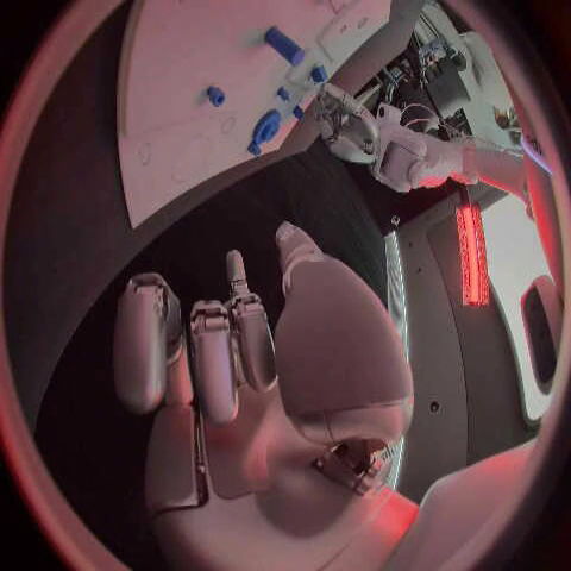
Depth reading at pixel x=190, y=127 in inches? A rough figure will do.
5in
Compute the depth of pixel x=150, y=223 in camera coordinates. Report lengths in inches. A rough figure will do.
7in
Figure out whether pixel x=223, y=127 or pixel x=155, y=188 is nearer the camera.
pixel x=155, y=188
